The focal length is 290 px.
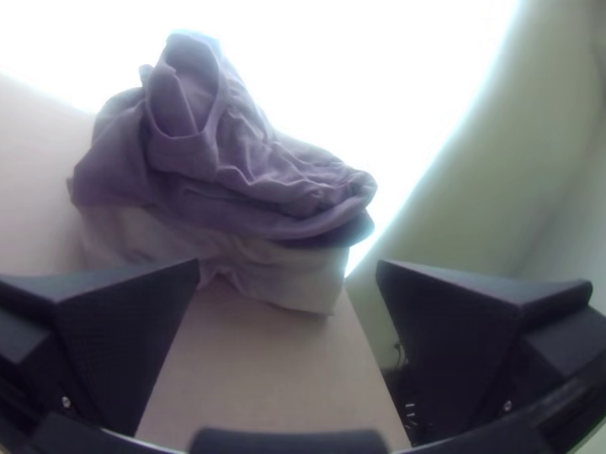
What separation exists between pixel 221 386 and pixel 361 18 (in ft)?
2.434

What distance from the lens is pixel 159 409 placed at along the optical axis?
146mm

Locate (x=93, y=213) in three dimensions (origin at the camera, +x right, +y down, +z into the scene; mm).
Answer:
(-165, -5, 186)

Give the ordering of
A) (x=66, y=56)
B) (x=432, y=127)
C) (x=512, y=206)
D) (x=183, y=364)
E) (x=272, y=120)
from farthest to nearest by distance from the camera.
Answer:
(x=512, y=206) → (x=432, y=127) → (x=66, y=56) → (x=272, y=120) → (x=183, y=364)

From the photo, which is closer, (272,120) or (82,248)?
(82,248)

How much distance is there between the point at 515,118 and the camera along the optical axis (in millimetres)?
754

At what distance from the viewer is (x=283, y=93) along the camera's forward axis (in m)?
0.621

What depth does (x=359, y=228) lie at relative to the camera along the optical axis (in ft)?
1.037

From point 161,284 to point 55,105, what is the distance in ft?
1.739

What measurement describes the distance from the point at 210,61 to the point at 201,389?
296 millimetres

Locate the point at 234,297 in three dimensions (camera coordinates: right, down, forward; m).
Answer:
(-0.068, 0.072, 0.280)

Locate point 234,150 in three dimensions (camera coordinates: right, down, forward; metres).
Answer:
(-0.061, -0.068, 0.246)

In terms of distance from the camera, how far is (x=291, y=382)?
229mm

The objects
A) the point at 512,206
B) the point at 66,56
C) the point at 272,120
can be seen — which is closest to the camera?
the point at 272,120

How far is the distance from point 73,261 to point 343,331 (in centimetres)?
29.2

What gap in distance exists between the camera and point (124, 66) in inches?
19.30

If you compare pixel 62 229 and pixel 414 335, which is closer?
pixel 414 335

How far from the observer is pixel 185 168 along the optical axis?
0.208m

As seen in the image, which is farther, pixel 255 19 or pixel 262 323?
pixel 255 19

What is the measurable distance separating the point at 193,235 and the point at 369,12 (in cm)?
65.7

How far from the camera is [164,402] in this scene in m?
0.153

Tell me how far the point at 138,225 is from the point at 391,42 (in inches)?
27.45

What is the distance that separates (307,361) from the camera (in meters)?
0.259
